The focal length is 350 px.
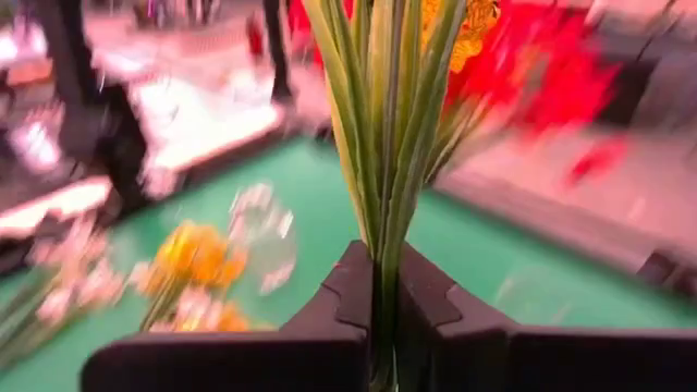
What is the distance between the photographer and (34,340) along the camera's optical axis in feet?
1.363

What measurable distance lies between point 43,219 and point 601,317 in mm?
845

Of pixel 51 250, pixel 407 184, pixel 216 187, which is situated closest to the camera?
pixel 407 184

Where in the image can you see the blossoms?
[468, 22]

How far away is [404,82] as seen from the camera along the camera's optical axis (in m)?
0.088

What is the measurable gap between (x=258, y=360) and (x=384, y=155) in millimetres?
65

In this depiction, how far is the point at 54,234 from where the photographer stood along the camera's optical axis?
552mm

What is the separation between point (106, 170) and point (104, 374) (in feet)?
2.196

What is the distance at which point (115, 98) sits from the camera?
0.541 metres

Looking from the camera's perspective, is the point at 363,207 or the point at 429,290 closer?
the point at 429,290

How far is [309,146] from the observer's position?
2.512ft

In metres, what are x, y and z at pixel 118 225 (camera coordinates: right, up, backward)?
(-0.386, -0.054, -0.588)

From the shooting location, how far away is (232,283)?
1.568 ft

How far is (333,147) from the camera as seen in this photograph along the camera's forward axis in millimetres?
754

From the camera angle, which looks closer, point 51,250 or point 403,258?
point 403,258

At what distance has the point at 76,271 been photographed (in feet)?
1.611

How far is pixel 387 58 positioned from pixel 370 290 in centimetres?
5.6

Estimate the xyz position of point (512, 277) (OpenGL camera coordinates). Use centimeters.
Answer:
(21.7, -10.9, -46.0)
